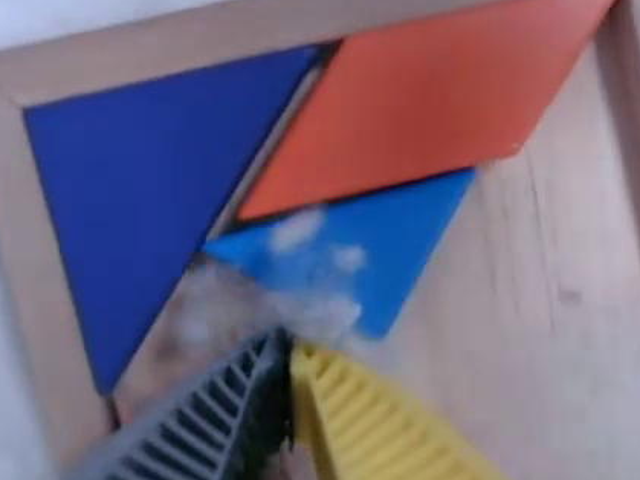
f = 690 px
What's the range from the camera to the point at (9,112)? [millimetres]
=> about 108 millimetres
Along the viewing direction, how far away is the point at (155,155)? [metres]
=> about 0.113 metres
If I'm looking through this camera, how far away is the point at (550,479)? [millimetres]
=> about 128 millimetres
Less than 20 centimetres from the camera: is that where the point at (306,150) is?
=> yes
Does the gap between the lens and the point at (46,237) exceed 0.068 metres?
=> yes
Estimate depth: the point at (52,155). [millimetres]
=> about 111 millimetres
